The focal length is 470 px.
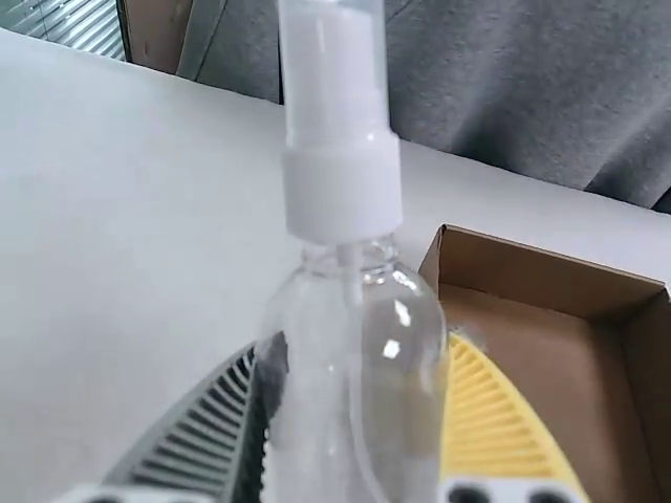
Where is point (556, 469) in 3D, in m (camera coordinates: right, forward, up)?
(0.037, 0.080, -0.036)

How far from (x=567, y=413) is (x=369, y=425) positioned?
0.242m

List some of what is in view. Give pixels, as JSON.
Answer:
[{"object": "clear bottle", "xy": [358, 345]}]

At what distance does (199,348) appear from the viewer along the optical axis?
265 millimetres

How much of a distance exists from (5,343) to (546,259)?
317 millimetres

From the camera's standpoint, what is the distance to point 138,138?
36.2 centimetres

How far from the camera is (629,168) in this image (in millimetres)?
448

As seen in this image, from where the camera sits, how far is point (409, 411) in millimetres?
102

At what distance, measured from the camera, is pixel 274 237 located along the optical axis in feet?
1.065

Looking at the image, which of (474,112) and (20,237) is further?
(474,112)

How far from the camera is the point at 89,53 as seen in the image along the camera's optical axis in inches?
16.69

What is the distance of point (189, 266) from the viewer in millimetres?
297

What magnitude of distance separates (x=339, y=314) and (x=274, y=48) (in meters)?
0.405

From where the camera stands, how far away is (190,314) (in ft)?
0.907

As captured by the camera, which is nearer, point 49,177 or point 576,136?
point 49,177

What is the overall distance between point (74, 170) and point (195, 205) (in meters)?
0.087

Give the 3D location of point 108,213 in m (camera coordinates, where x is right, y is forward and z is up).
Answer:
(-0.150, 0.312, 0.027)

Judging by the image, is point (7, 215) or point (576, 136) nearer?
point (7, 215)
